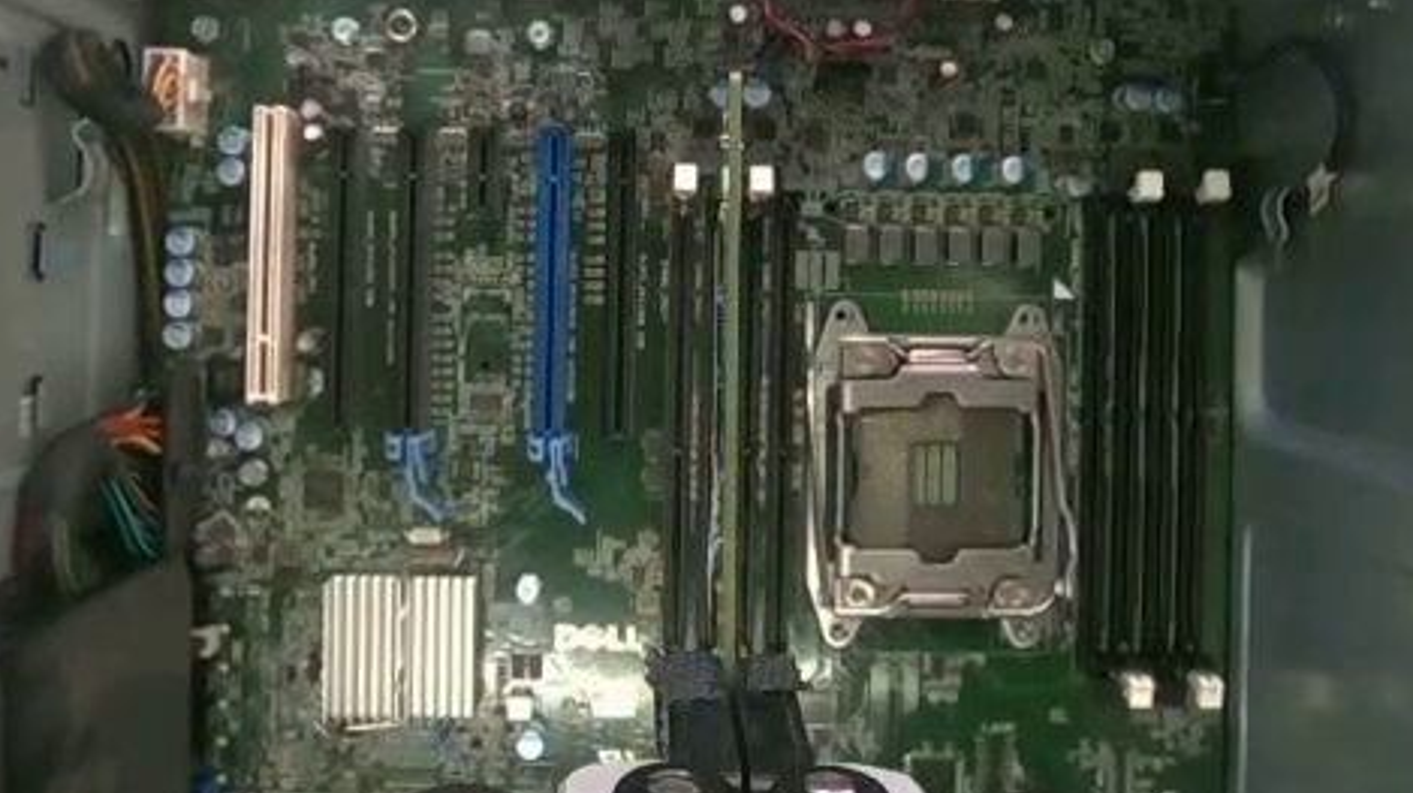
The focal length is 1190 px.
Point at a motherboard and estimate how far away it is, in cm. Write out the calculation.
Location: (631, 327)
Opposite edges: (213, 402), (1225, 371)
Apparent size = sqrt((1225 - 213)^2 + (402 - 371)^2) = 1012 px
Actual size ≈ 30.5 cm
Distance from the camera = focal length * actual size / apparent size = 1190 * 30.5 / 1012 = 35.9 cm
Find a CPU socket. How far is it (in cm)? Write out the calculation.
Location: (941, 505)
Opposite edges: (941, 336), (941, 616)
Apparent size = 616 - 336 = 280 px
Actual size ≈ 8.4 cm
Distance from the camera = focal length * actual size / apparent size = 1190 * 8.4 / 280 = 35.7 cm
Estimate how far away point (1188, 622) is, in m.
0.358
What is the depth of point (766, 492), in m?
0.356
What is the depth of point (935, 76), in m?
0.361
